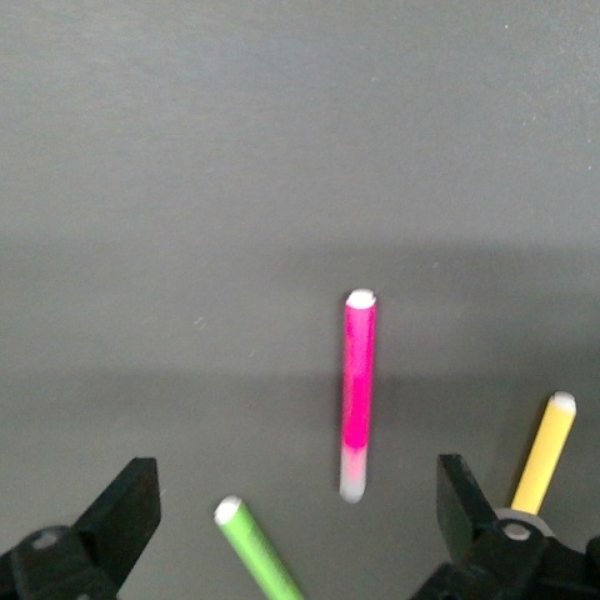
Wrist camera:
how far sideways is the pink marker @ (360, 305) from the tool tip
In centimeters, please. 2.7 centimetres right
Wrist camera view: which way, up or down, to aim the gripper at the pink marker? Up
Project the fingertip-to-pink marker vector onto the approach axis: how long is it, in centimeters? Approximately 10.7 centimetres
